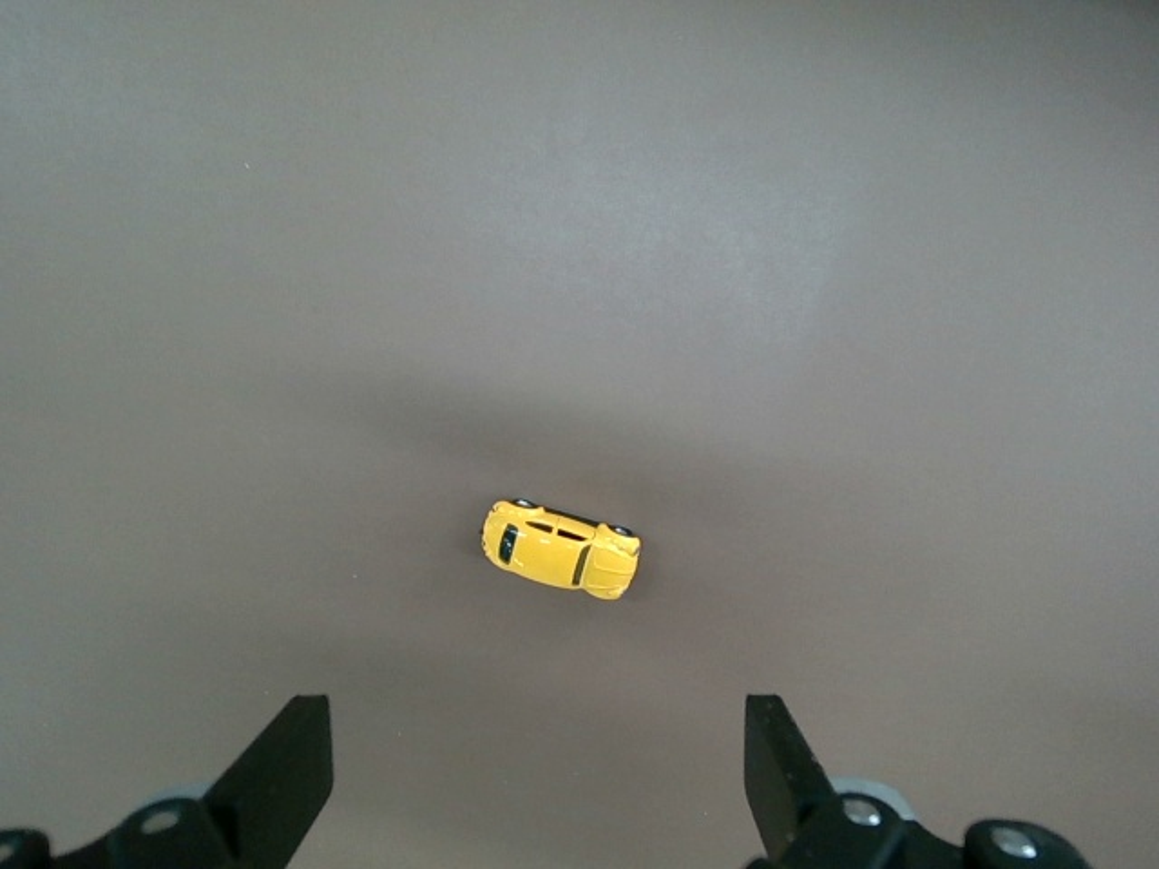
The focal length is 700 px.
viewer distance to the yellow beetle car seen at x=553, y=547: 45 cm
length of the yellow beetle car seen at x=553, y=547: 10 cm
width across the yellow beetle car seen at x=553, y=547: 5 cm
